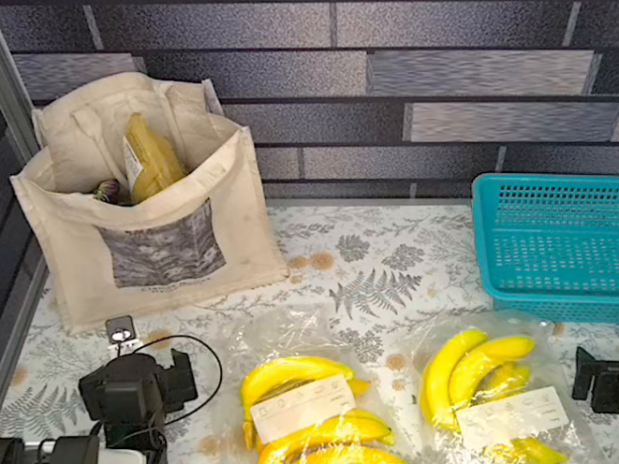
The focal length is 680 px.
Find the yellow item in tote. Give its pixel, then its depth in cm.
(161, 163), 95.7 cm
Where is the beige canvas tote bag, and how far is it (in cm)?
(150, 198), 84.6 cm
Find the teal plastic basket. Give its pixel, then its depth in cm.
(556, 250), 117.0 cm
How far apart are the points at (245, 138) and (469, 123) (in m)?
0.424
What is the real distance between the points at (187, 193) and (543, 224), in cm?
62.7
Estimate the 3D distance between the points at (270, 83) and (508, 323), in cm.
53.2
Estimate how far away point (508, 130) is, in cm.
116.4
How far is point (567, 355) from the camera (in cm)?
103.5
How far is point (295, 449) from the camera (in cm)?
88.0
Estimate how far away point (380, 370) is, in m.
1.016
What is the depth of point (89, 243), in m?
0.920
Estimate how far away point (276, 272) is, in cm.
111.7
